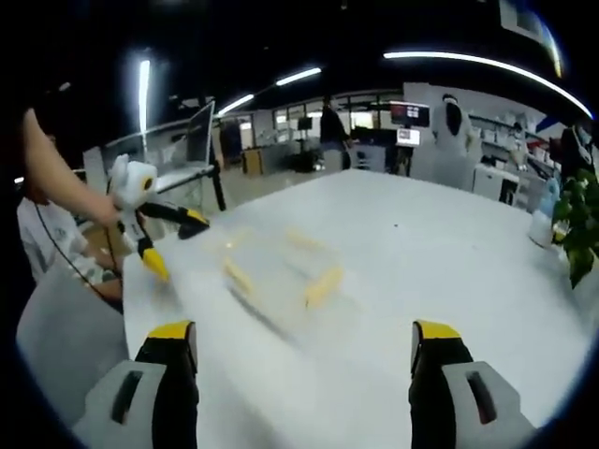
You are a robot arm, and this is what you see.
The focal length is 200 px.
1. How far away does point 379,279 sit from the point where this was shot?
0.30 m.
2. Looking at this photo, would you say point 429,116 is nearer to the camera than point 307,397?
No.
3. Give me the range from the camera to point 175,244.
0.46 m.
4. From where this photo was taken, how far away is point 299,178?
4.15 m.
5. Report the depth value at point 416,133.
2.42 m.
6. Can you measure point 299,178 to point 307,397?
4.20 m.
